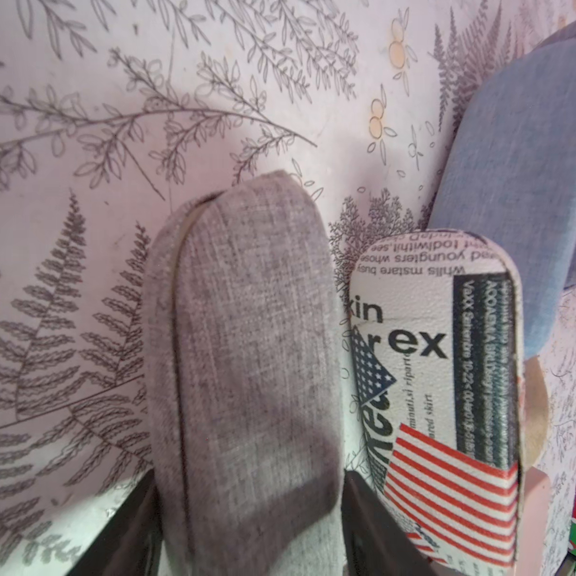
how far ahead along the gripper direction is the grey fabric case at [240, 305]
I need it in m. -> 0.009 meters
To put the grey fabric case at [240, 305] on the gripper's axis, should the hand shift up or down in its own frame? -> up
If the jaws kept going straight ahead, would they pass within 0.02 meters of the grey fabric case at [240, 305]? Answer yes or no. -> no
